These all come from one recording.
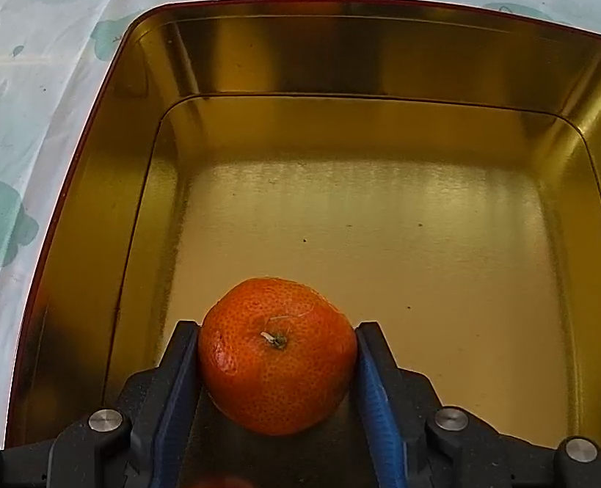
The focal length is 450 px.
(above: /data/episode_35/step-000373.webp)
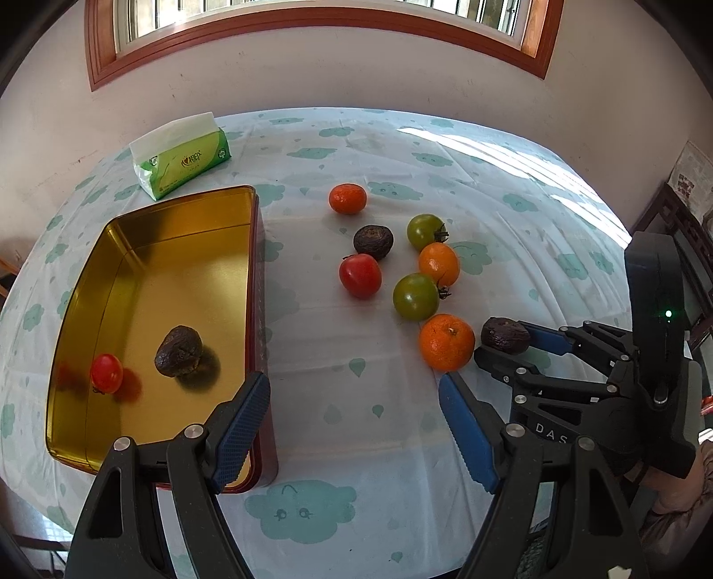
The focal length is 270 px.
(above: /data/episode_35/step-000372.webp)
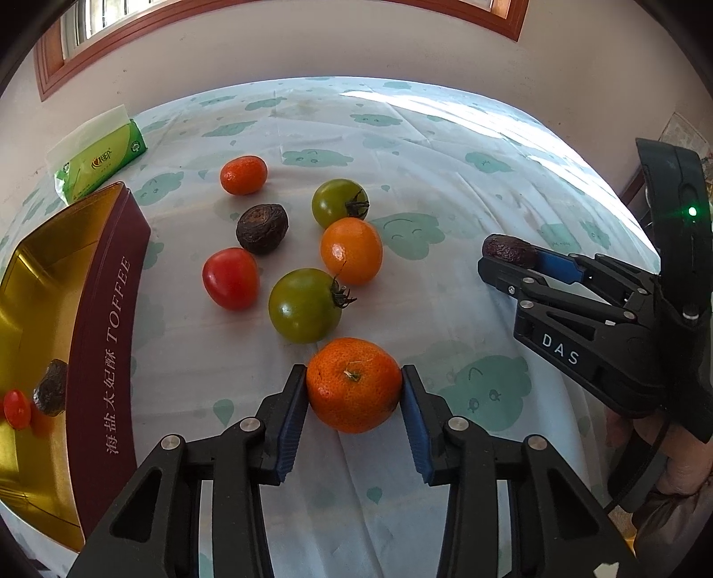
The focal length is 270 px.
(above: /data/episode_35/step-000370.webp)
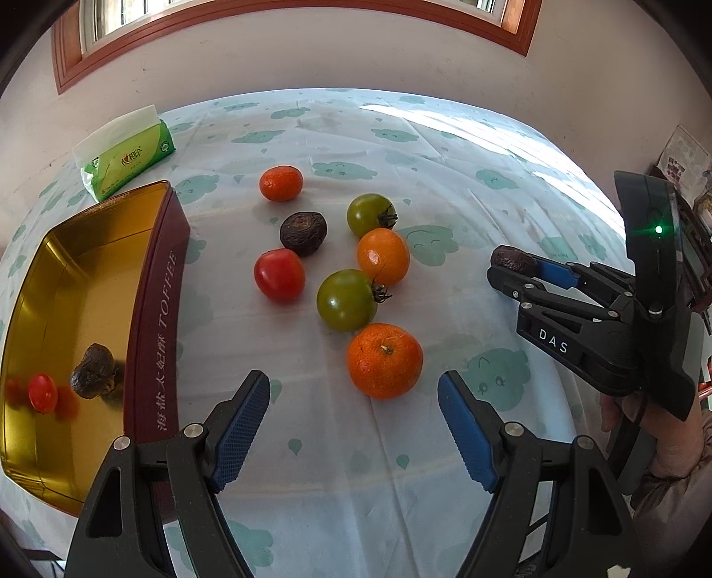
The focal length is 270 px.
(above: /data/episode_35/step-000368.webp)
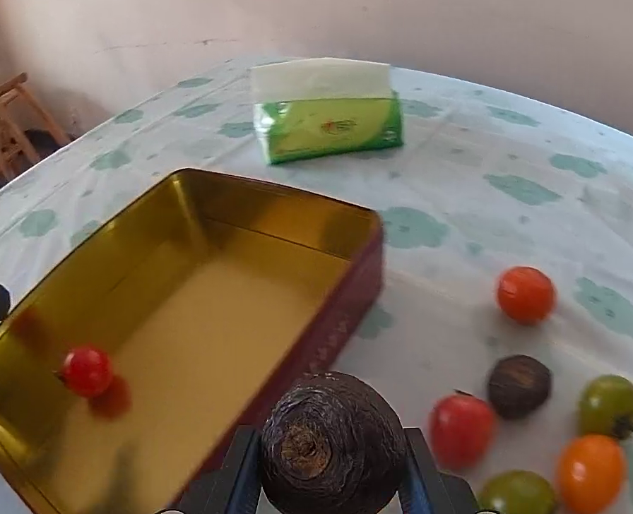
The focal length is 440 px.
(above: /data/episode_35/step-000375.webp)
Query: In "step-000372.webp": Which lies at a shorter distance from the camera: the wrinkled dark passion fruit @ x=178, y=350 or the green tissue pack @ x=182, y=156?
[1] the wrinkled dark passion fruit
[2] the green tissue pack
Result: 1
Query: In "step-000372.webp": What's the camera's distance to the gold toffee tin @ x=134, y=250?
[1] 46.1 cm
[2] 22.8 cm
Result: 2
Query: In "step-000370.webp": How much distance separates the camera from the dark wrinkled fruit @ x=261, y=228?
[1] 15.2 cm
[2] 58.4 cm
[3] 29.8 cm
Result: 1
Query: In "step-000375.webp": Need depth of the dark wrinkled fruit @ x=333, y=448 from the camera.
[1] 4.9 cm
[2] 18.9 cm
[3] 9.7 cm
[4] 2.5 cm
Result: 3
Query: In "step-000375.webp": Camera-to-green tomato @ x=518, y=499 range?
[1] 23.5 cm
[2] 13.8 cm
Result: 2
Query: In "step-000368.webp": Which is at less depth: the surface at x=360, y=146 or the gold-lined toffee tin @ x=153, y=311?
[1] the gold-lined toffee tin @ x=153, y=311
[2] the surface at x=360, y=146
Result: 1
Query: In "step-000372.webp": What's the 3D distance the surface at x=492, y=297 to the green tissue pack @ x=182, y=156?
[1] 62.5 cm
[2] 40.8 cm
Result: 2
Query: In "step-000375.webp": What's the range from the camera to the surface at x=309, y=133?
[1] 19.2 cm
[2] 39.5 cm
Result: 2
